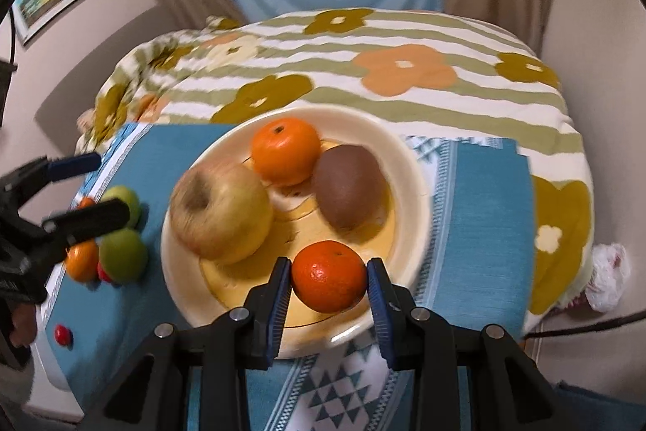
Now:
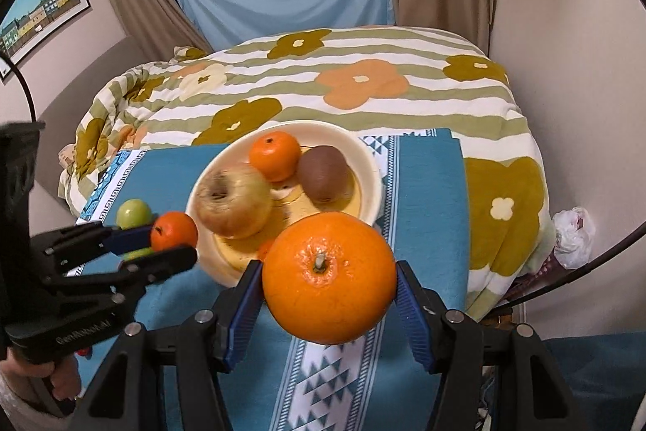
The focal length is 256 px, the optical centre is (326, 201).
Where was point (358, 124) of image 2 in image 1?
[398, 114]
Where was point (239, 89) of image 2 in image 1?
[269, 63]
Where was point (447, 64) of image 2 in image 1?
[499, 60]
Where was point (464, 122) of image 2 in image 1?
[516, 128]
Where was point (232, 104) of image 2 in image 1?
[259, 79]
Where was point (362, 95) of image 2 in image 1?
[404, 82]
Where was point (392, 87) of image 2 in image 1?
[438, 77]
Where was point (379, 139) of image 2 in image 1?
[428, 142]
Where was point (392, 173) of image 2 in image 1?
[444, 193]
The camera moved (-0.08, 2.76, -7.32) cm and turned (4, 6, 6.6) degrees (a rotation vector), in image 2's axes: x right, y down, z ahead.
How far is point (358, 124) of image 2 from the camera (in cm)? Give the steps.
In image 1: (398, 114)
Lens distortion: too large to triangulate
Depth ≈ 61.2 cm
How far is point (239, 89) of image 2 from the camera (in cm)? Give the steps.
In image 1: (269, 63)
Lens distortion: too large to triangulate
Depth ≈ 84.5 cm
